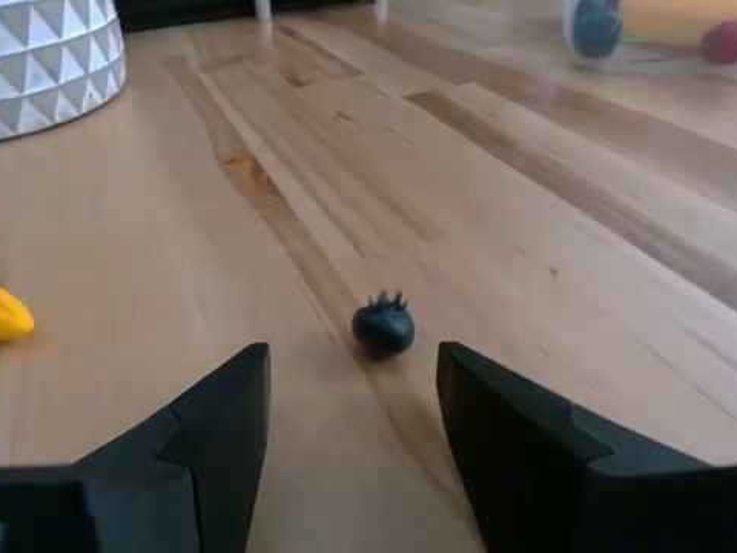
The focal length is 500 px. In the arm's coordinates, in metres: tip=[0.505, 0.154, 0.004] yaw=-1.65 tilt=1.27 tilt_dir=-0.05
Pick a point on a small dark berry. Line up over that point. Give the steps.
Small dark berry: at (381, 329)
Spot straight below the gripper: (361, 384)
Error right in the picture: about 0.005 m
Error up in the picture: about 0.007 m
Picture right, in the arm's axes = (cos(yaw), sin(yaw)) = (cos(-1.65), sin(-1.65)) = (-0.079, -0.997)
Picture up, in the arm's axes = (-sin(yaw), cos(yaw)) = (0.997, -0.079)
Move = error right * picture right + error up * picture up = 0.005 * (-0.079, -0.997) + 0.007 * (0.997, -0.079) = (0.007, -0.006) m
Target = tip + move = (0.505, 0.154) + (0.007, -0.006) = (0.512, 0.148) m
Length of the move = sqrt(0.007^2 + (-0.006)^2) = 0.009 m
Lined up to begin with (within 0.02 m)? 0.009 < 0.02, so yes
